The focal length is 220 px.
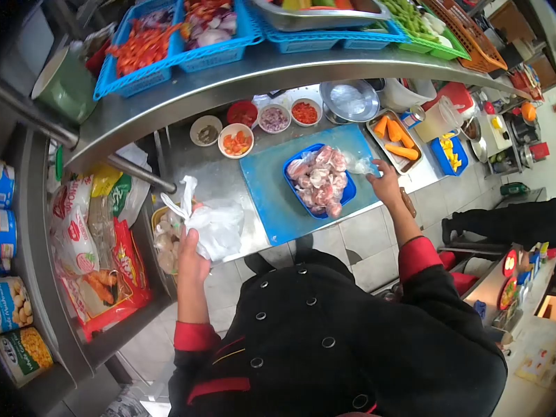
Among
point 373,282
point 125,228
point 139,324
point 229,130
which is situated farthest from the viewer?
point 373,282

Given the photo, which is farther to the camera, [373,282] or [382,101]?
[373,282]

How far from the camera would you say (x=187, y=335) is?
35.9cm

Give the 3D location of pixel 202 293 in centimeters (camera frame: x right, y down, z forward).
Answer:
(-15.9, 17.4, 40.1)

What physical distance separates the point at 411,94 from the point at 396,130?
0.550 ft

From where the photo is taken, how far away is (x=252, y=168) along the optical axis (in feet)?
2.214

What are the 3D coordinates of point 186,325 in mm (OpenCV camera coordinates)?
(-194, 241, 367)

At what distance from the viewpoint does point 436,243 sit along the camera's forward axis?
5.439ft

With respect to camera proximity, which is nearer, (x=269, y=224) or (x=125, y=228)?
(x=125, y=228)

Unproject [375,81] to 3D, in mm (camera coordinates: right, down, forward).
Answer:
(344, -464, 619)

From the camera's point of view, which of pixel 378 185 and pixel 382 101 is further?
pixel 382 101

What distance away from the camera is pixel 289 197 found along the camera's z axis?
0.673 meters

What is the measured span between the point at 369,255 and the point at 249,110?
4.635 feet

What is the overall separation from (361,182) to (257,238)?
1.305 feet

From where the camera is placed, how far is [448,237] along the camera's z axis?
1646 millimetres

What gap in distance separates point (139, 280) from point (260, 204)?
427mm

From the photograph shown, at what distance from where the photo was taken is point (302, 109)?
688 mm

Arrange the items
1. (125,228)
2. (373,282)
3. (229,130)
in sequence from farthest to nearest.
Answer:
(373,282) → (229,130) → (125,228)

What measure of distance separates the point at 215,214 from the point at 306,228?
0.340m

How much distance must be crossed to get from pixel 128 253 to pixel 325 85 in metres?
0.756

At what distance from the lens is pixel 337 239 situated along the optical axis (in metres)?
1.527

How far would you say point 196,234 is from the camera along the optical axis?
0.343 m

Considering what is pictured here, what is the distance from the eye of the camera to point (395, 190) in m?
0.482
